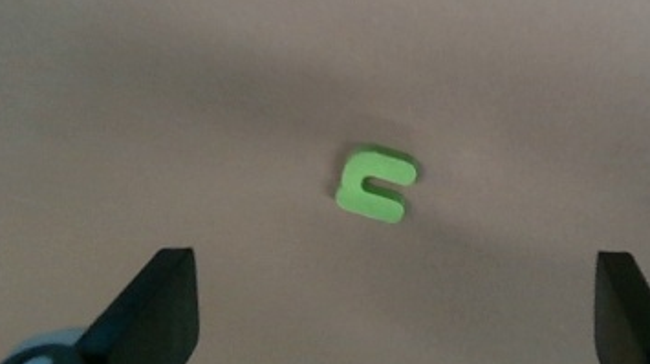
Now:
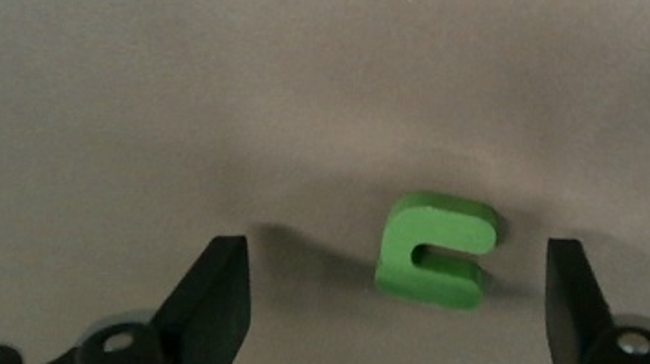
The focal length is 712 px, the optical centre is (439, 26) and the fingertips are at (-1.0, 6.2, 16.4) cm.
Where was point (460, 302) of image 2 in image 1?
[388, 216]
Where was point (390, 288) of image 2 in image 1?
[344, 201]
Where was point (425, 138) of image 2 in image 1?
[377, 110]
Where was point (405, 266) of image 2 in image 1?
[356, 189]
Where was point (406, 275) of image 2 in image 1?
[356, 194]
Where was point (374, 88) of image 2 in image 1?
[346, 75]
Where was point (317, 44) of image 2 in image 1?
[312, 44]
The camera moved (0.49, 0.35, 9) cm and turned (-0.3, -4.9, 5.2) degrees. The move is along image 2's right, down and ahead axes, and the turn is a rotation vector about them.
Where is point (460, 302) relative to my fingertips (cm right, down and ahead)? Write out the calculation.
In image 1: (388, 216)
Lens distortion: small
Without the rotation = (388, 216) rotated by (0.3, 4.9, -5.2) degrees = (466, 213)
Parallax in y = 213 − 302 = -89 px
Pixels from centre = 213 − 26 = 187 px
Depth = (focal length × move down − pixels from centre × move ahead) / parallax = (712 × 0.35 − 187 × 9) / (-89) = (249.2 − 1683) / (-89) = -1433.8 / (-89) = 16.1 cm
Right of the camera = (x − centre x) × depth / focal length = (460 − 439) × 16.1 / 712 = 0.5 cm
Down from the camera = (y − centre y) × depth / focal length = (302 − 26) × 16.1 / 712 = 6.2 cm
Offset = (right, down, depth) − fingertips = (0.5, 6.2, 16.1) − (-1.0, 6.2, 16.4) = (1.5, 0.0, -0.3) cm
If I closed now, would that point be between the fingertips? yes
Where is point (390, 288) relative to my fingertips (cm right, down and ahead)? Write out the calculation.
In image 1: (344, 201)
Lens distortion: small
Without the rotation = (344, 201) rotated by (0.3, 4.9, -5.2) degrees = (421, 201)
Parallax in y = 201 − 288 = -87 px
Pixels from centre = 201 − 26 = 175 px
Depth = (focal length × move down − pixels from centre × move ahead) / parallax = (712 × 0.35 − 175 × 9) / (-87) = (249.2 − 1575) / (-87) = -1325.8 / (-87) = 15.2 cm
Right of the camera = (x − centre x) × depth / focal length = (390 − 439) × 15.2 / 712 = -1.0 cm
Down from the camera = (y − centre y) × depth / focal length = (288 − 26) × 15.2 / 712 = 5.6 cm
Offset = (right, down, depth) − fingertips = (-1.0, 5.6, 15.2) − (-1.0, 6.2, 16.4) = (0.0, -0.6, -1.2) cm
If I closed now, would that point be between the fingertips? yes
